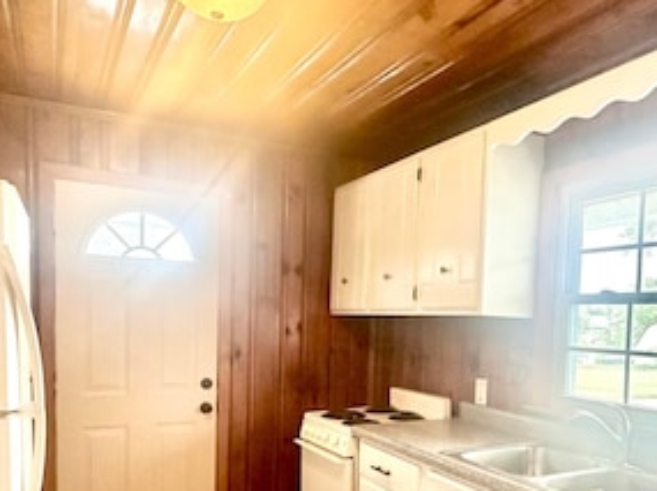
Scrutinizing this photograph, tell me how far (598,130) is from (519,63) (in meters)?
0.42

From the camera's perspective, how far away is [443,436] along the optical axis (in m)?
2.59

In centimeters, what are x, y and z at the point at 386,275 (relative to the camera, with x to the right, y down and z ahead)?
(30, 17, 327)

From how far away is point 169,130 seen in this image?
3.65 meters

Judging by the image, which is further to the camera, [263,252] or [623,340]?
[263,252]

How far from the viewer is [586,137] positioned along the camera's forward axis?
2.51 metres

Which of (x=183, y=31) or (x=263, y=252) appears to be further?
(x=263, y=252)

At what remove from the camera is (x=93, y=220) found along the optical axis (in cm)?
345

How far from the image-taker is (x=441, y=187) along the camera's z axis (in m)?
2.86

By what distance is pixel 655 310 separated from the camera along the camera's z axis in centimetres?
221

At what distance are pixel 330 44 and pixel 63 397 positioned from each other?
2.16 metres

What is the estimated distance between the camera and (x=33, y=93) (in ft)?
10.9

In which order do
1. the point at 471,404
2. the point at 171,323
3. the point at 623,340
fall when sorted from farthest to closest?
the point at 171,323 → the point at 471,404 → the point at 623,340

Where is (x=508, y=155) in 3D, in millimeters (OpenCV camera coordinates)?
(737, -345, 2637)

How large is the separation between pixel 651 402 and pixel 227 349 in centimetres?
229

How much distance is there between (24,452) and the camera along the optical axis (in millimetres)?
1760

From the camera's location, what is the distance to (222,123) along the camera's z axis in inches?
141

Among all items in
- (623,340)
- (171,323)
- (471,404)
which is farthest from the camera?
(171,323)

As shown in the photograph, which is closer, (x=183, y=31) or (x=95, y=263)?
(x=183, y=31)

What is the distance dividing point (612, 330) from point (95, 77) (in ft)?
8.01

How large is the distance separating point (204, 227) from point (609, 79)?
2273 millimetres

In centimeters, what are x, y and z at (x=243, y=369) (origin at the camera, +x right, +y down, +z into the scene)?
(-48, 74, 367)

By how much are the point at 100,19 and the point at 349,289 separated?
178 centimetres
